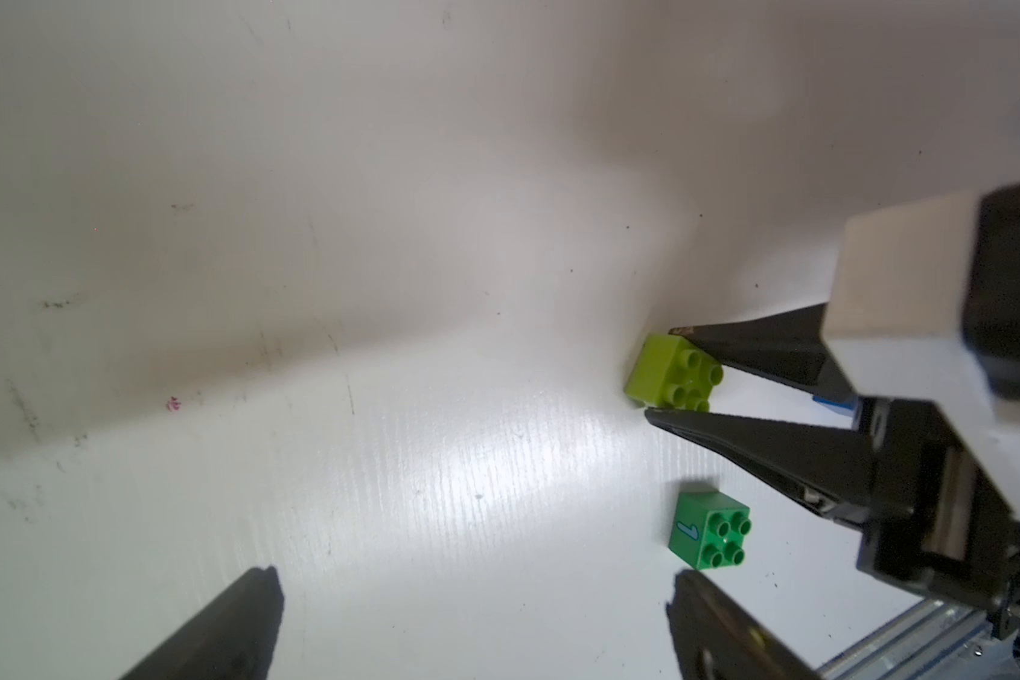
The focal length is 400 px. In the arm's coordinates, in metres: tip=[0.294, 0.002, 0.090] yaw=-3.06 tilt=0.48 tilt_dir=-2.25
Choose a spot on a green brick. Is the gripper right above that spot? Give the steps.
Green brick: at (711, 529)
Going straight down, the gripper lands at: (410, 465)
Offset right in the picture ≈ 0.153 m
Offset up in the picture ≈ -0.047 m
Picture right, in the arm's axes = (cos(yaw), sin(yaw)) = (cos(-3.06), sin(-3.06)) = (-0.997, -0.082)
Picture up, in the arm's axes = (-sin(yaw), cos(yaw)) = (0.082, -0.997)
Move = offset right * picture right + offset up * picture up = 0.153 * (-0.997, -0.082) + (-0.047) * (0.082, -0.997) = (-0.156, 0.034) m
Target = tip + move = (0.294, 0.002) + (-0.156, 0.034) = (0.138, 0.036) m
Length of the move = sqrt((-0.156)^2 + 0.034^2) = 0.160 m
Lined up (within 0.02 m)? 0.160 >= 0.02, so no
